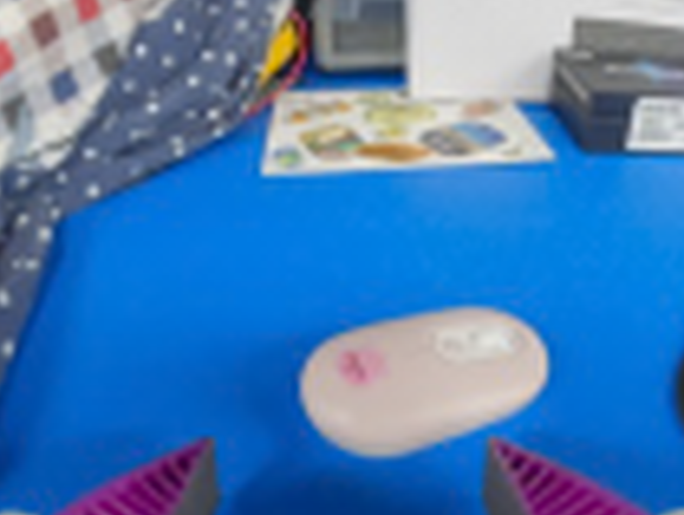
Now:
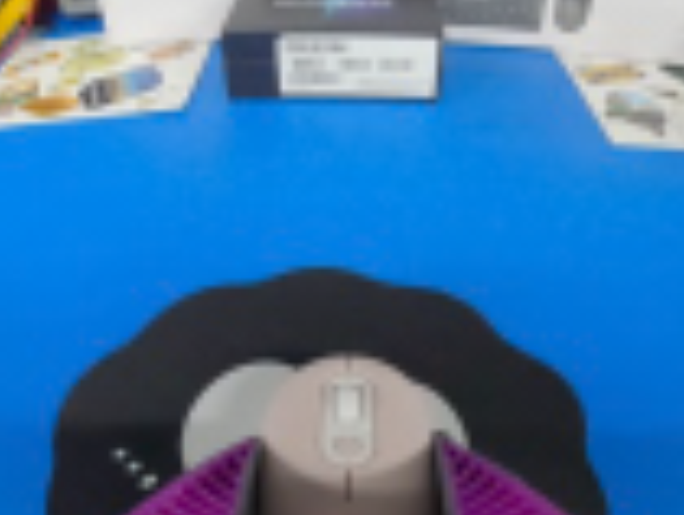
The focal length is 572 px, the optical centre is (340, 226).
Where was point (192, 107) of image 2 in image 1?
[555, 159]
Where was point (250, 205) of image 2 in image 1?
[680, 235]
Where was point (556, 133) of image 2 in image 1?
out of view
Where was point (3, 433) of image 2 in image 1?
[635, 451]
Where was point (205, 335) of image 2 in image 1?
out of view
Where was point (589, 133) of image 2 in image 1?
out of view
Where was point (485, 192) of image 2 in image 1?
out of view
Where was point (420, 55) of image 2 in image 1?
out of view
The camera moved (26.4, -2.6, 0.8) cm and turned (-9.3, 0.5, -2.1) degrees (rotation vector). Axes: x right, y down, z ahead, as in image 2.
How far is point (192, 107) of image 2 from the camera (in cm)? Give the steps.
Same point in image 1: (555, 159)
Lens distortion: too large to triangulate
Depth by eye ≈ 38.3 cm
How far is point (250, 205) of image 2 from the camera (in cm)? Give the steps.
Same point in image 1: (680, 235)
Lens distortion: too large to triangulate
Depth by eye ≈ 30.9 cm
